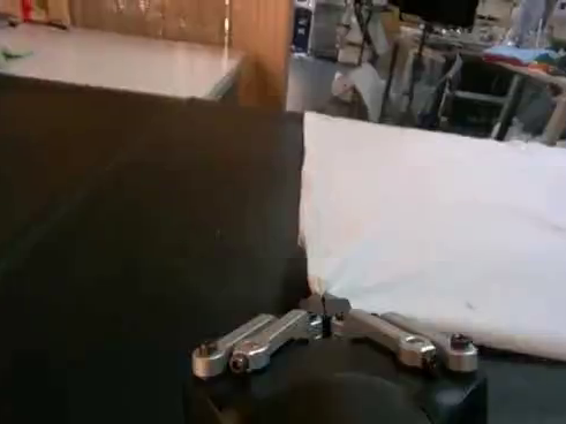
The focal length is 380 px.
| estimated depth of the surface at column 134, row 150 | 459 mm |
| camera range to the surface at column 409, row 257 | 307 mm |
| the surface at column 138, row 294 observed depth | 262 mm |
| the surface at column 38, row 24 depth beyond the surface at column 156, row 88 | 414 mm |
| farther of the surface at column 21, row 360 and the surface at column 376, row 118 | The surface at column 376, row 118 |
| the surface at column 156, row 88 → the surface at column 134, row 150 length | 279 mm |
